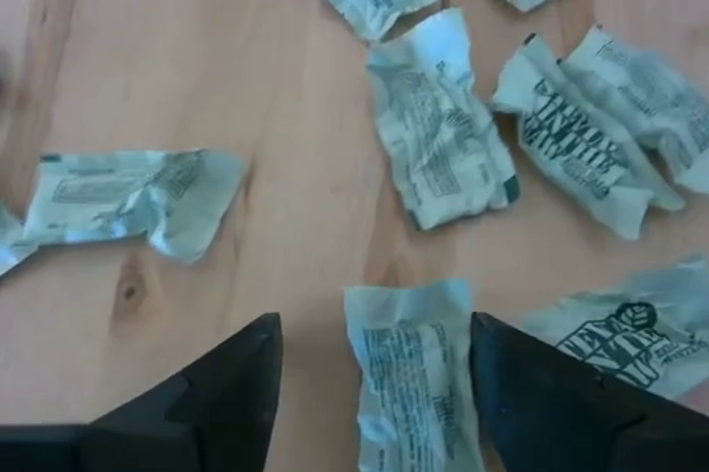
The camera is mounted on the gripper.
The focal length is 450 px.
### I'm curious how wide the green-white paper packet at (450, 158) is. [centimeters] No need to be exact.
3 cm

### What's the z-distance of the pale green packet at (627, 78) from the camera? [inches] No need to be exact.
5 in

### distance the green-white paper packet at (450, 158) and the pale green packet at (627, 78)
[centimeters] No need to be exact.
5 cm

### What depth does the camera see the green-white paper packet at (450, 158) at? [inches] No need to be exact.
5 in

